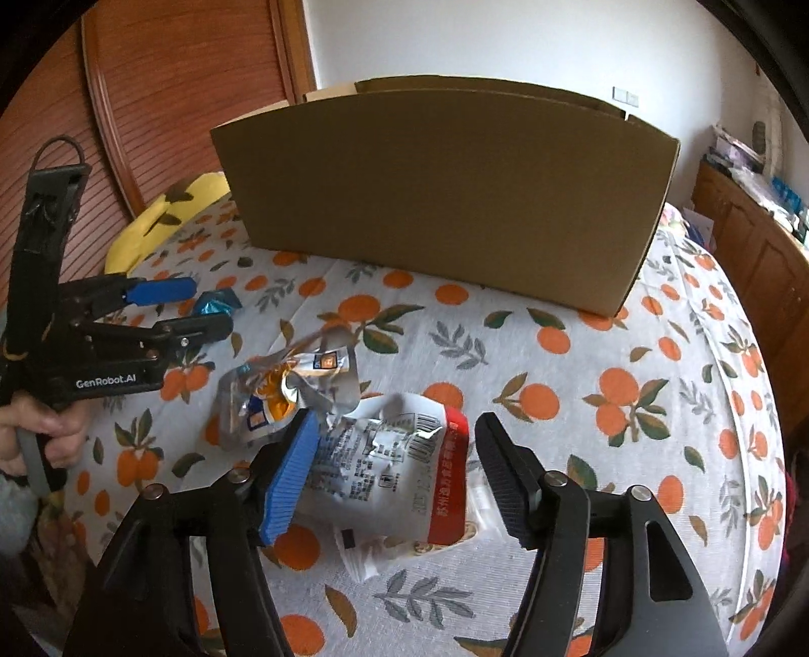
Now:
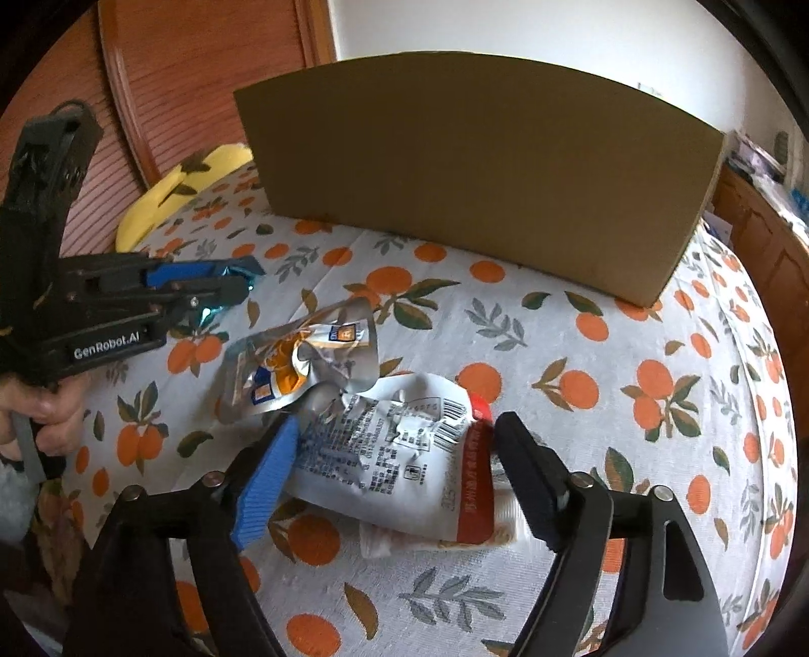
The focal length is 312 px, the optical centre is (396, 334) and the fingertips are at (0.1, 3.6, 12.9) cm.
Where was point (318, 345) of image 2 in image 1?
[304, 373]
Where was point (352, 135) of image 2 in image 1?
[321, 171]
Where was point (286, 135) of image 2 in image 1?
[261, 172]
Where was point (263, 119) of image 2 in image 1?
[240, 157]
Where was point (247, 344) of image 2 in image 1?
[237, 375]
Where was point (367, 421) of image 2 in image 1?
[347, 438]
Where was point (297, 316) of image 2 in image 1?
[277, 346]
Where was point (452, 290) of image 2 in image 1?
[417, 315]
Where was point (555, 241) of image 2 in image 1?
[514, 261]
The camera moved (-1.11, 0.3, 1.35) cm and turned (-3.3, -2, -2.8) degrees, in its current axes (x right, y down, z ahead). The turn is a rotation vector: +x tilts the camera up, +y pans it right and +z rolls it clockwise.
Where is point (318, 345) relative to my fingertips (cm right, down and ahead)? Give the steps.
In image 1: (304, 373)
Lens distortion: too large to triangulate
Depth ≈ 12.4 cm
Right of the camera = (x − centre x) × depth / focal length = (318 − 396) × 12.4 / 312 = -3.1 cm
Down from the camera = (y − centre y) × depth / focal length = (345 − 334) × 12.4 / 312 = 0.4 cm
From the fingertips = (right, down, depth) − fingertips = (-3.1, 0.4, 12.4) − (0.1, 3.6, 12.9) = (-3.2, -3.2, -0.5) cm
Is that point where the fingertips would close? no
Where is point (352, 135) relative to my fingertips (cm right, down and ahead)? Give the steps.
In image 1: (321, 171)
Lens distortion: too large to triangulate
Depth ≈ 15.4 cm
Right of the camera ≈ -2.6 cm
Down from the camera ≈ -11.7 cm
From the fingertips = (right, down, depth) − fingertips = (-2.6, -11.7, 15.4) − (0.1, 3.6, 12.9) = (-2.7, -15.3, 2.5) cm
Is that point where the fingertips would close? no
